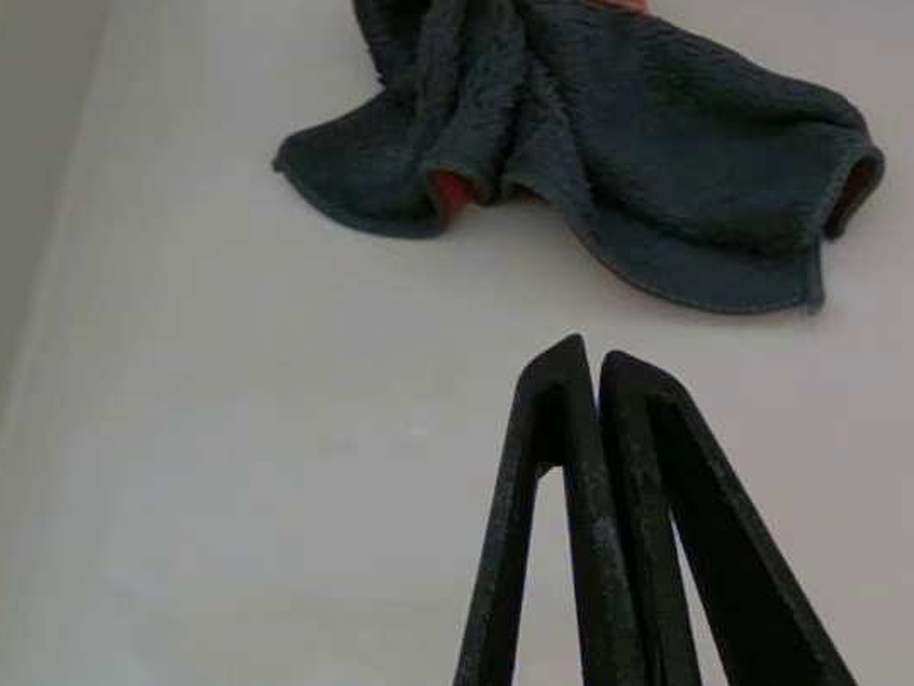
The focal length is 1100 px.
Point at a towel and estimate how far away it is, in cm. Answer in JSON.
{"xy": [590, 106], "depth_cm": 32.1}
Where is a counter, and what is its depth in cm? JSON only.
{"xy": [386, 525], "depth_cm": 28.8}
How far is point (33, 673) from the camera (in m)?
0.270
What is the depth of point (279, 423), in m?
0.305
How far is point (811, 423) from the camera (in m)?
0.303
